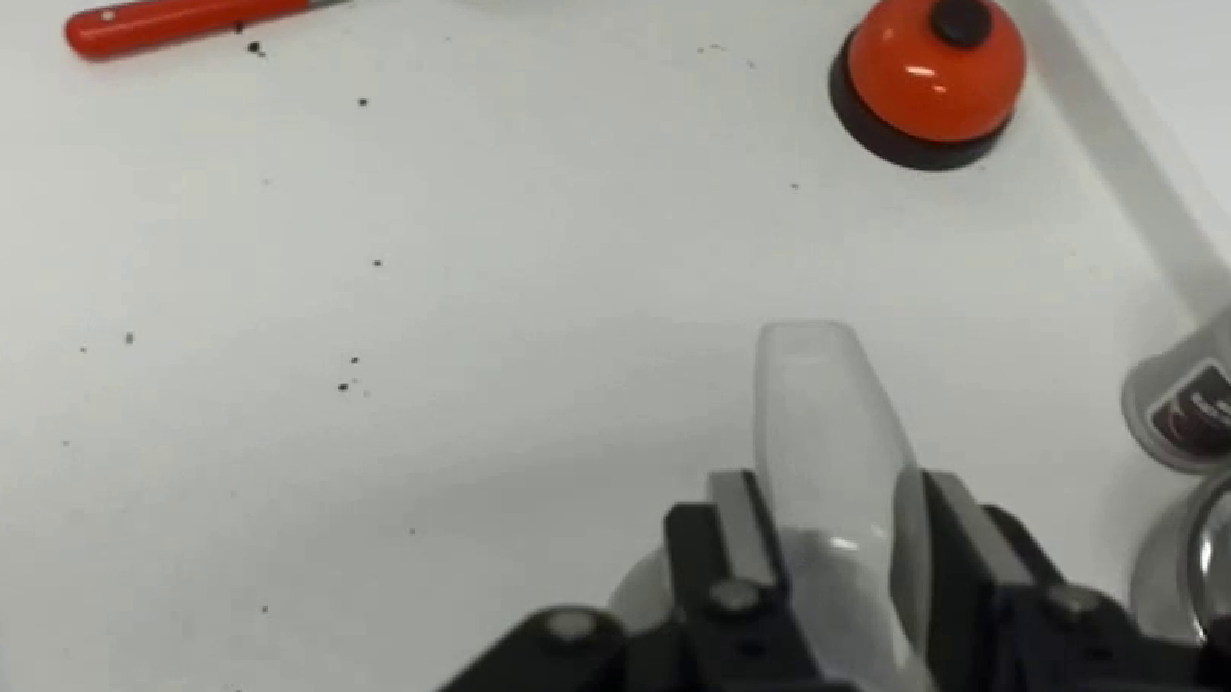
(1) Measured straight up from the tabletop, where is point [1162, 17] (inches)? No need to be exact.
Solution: about 0 inches
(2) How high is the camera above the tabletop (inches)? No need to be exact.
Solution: about 14 inches
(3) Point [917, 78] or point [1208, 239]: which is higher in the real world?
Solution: point [917, 78]
